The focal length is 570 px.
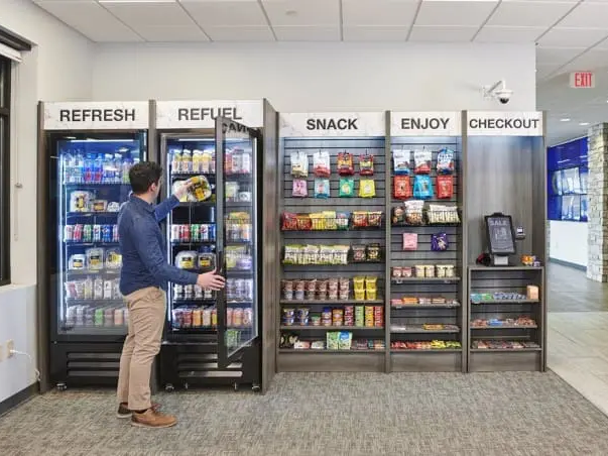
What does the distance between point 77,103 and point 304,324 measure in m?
2.81

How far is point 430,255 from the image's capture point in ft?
18.8

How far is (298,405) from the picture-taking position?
4458mm

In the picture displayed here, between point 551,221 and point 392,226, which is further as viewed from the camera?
point 551,221

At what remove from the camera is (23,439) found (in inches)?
152

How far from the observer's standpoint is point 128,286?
13.3ft

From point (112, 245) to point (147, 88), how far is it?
184 centimetres

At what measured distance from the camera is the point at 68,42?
5.43m

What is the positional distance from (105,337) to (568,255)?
13059mm

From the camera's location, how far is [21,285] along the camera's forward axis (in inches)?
188

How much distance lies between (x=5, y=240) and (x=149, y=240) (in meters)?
1.68

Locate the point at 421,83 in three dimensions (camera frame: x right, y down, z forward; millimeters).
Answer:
(1224, -1501, 5924)

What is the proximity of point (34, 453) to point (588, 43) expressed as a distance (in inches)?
248

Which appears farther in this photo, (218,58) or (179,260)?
(218,58)

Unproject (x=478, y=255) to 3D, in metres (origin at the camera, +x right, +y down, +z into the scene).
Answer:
(1.78, 0.28, 5.83)

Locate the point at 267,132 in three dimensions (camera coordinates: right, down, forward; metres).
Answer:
(-0.31, -0.81, 4.89)

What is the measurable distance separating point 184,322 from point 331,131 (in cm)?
216

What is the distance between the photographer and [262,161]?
481 centimetres

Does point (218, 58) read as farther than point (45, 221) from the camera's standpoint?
Yes

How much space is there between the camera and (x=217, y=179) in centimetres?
392

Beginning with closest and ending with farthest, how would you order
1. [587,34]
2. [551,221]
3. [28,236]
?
[28,236] < [587,34] < [551,221]

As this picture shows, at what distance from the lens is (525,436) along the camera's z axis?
382 centimetres

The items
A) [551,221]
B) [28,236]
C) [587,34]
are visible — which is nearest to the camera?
[28,236]
